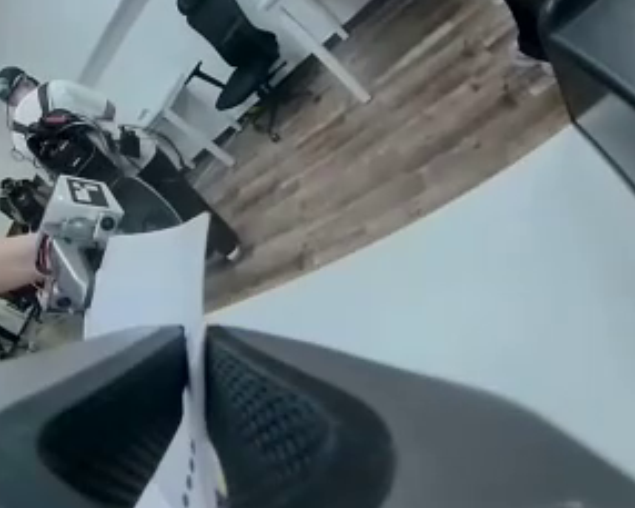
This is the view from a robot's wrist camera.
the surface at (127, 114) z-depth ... 252.7 centimetres
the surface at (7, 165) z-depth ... 282.3 centimetres
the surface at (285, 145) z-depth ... 205.8 centimetres
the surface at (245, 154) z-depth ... 242.9 centimetres
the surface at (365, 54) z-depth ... 188.8 centimetres
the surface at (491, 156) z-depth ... 109.7 centimetres
